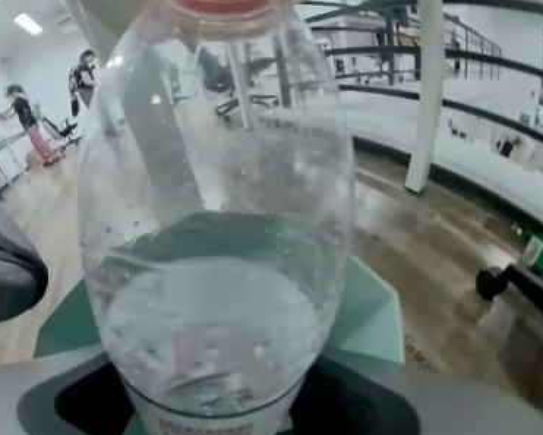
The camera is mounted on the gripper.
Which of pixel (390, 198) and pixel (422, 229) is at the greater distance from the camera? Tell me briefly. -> Pixel (390, 198) sits farther back.
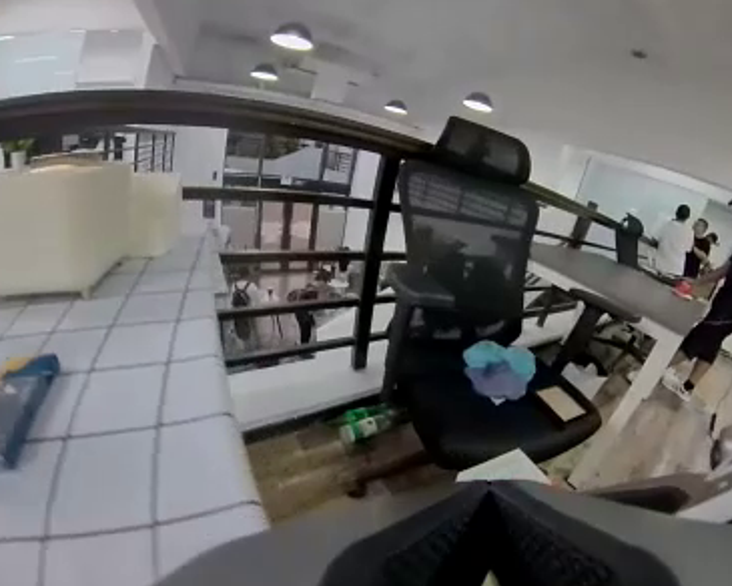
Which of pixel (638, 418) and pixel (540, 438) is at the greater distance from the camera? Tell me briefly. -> Pixel (638, 418) sits farther back.
